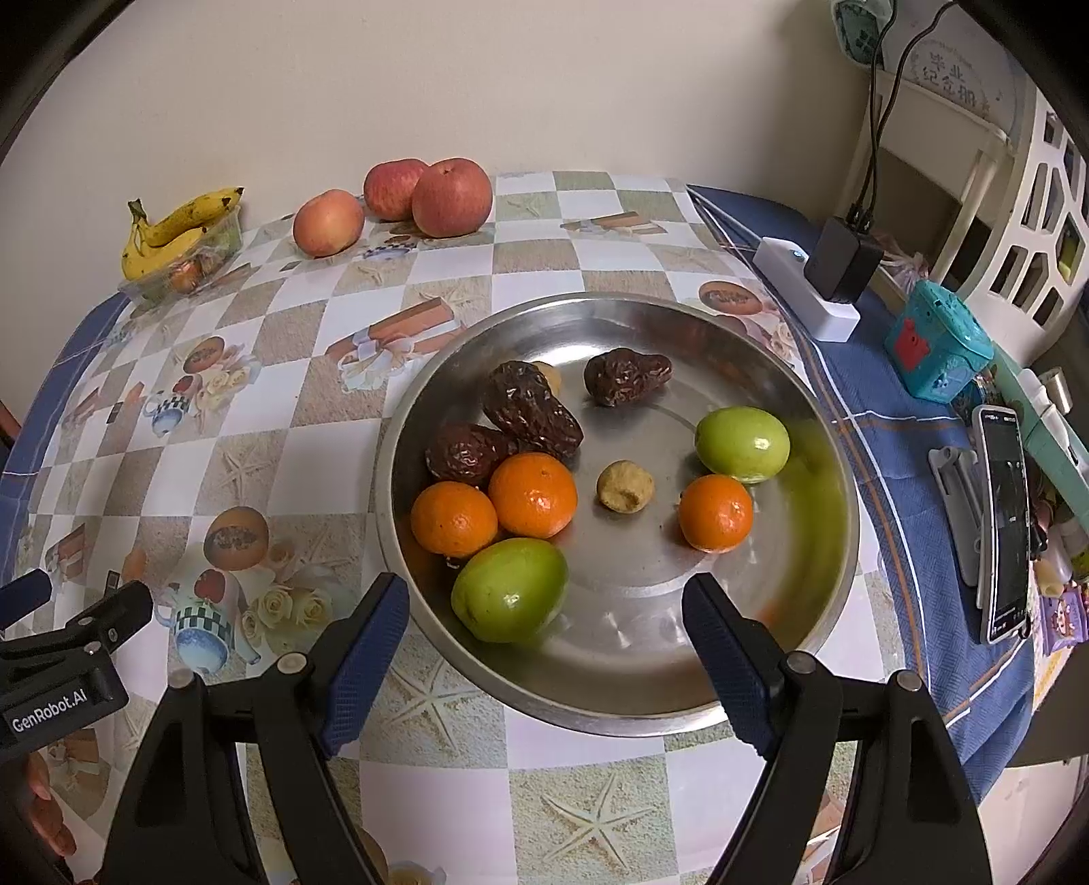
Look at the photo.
gripper aperture needed for the small beige fruit? My estimate is 0.026 m.
Distance from the black charger located at (826,286) to the steel plate located at (782,613)? Straight line: 0.257 m.
